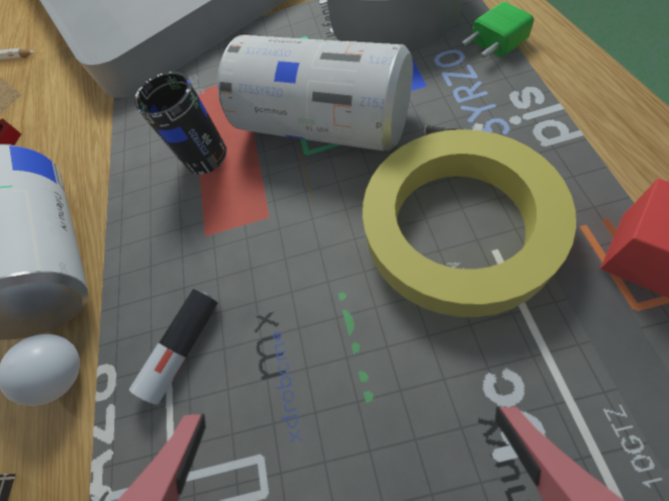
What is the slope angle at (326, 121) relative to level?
around 75 degrees
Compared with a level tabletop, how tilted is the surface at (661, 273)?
around 90 degrees
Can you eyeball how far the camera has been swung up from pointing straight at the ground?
around 26 degrees
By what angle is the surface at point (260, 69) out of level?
around 26 degrees
